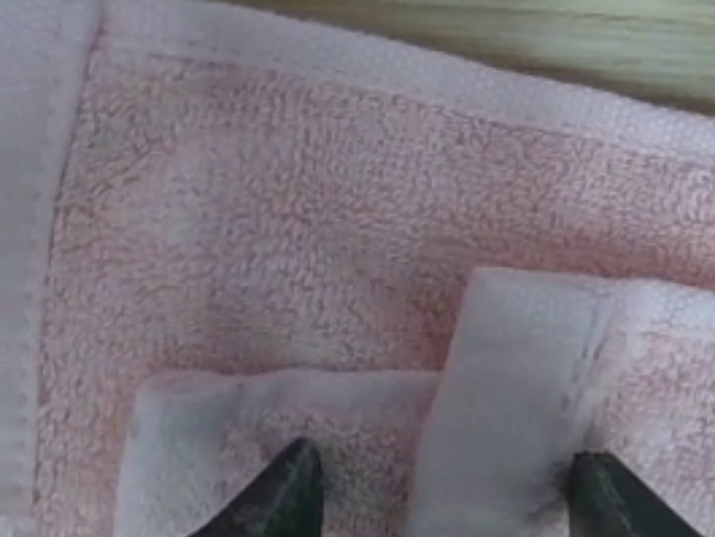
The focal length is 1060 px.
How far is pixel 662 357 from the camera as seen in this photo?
0.14 meters

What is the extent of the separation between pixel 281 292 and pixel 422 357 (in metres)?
0.02

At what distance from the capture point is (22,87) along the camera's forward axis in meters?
0.13

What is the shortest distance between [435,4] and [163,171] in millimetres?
41

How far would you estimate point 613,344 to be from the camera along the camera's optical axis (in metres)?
0.14

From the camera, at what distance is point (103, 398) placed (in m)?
0.15

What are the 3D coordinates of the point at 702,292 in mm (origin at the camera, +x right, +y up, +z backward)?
(48, -3, -145)

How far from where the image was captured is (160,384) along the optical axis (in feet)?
0.47

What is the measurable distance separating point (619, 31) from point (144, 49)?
6.2 cm

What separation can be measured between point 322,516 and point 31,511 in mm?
41

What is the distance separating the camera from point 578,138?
0.14 m

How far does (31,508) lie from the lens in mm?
149

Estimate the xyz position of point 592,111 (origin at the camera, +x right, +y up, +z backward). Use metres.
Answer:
(0.032, 0.021, -0.142)

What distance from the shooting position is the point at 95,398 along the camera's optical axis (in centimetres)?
14.5

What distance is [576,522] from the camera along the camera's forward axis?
0.13 meters

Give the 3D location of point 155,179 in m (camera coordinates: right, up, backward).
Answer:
(-0.025, 0.011, -0.138)

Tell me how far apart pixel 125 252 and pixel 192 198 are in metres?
0.01

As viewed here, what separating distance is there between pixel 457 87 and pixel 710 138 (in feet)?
0.12
